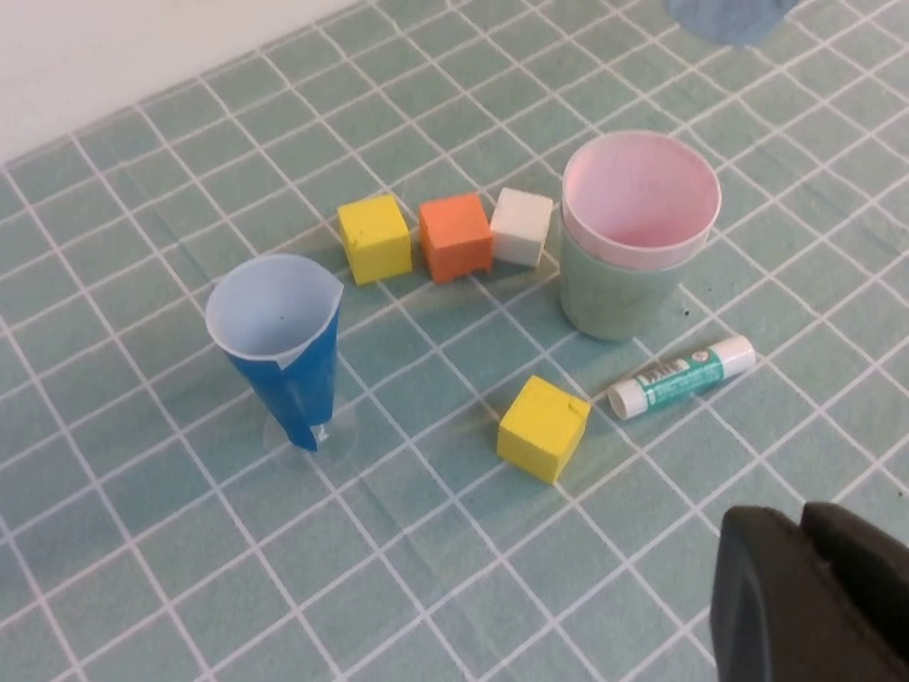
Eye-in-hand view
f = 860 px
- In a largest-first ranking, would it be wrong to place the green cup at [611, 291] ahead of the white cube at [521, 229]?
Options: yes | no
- no
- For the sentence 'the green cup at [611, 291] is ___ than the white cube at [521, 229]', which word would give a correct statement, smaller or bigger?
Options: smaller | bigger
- bigger
